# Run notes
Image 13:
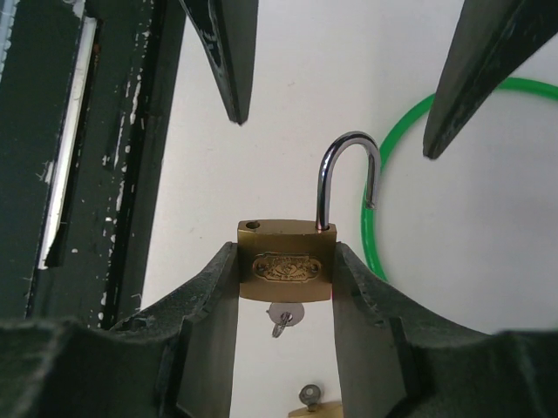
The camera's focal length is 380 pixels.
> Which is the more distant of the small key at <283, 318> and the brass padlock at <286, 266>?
The small key
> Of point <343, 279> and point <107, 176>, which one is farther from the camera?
Point <107, 176>
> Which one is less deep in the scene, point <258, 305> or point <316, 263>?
Point <316, 263>
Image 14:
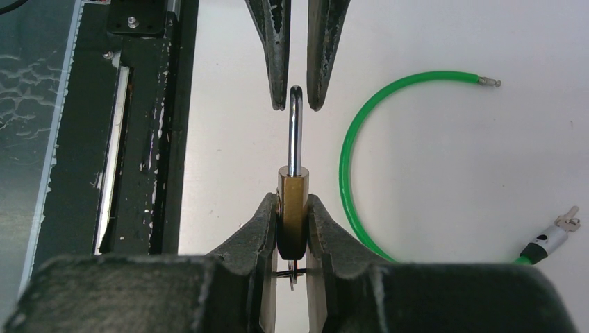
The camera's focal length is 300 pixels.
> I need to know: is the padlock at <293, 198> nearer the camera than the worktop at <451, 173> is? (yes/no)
Yes
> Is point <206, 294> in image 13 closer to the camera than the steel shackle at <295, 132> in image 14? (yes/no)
Yes
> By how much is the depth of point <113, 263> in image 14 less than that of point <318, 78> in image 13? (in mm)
330 mm
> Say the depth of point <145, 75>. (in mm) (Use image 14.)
Approx. 380 mm
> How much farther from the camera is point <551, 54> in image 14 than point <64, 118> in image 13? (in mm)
103 mm
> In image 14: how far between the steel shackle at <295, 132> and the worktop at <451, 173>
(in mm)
Approx. 334 mm
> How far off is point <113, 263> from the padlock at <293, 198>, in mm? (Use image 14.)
Approx. 76 mm
